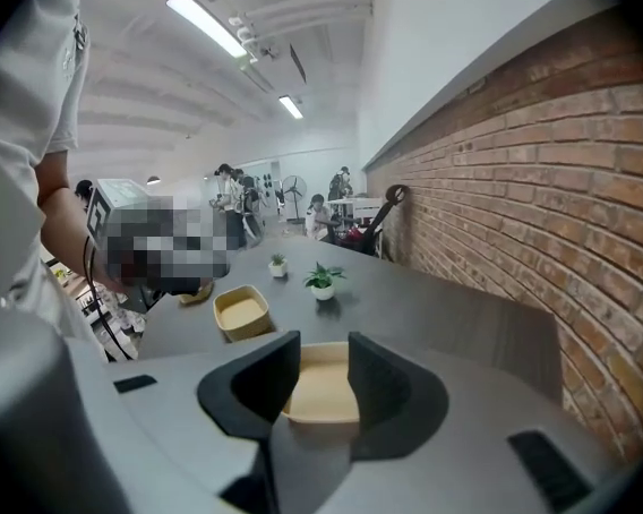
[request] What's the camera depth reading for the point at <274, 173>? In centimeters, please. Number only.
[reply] 471
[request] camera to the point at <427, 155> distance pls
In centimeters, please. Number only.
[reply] 90
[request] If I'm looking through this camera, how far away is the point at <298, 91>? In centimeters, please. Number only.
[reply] 262
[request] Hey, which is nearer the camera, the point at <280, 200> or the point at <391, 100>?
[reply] point at <391, 100>
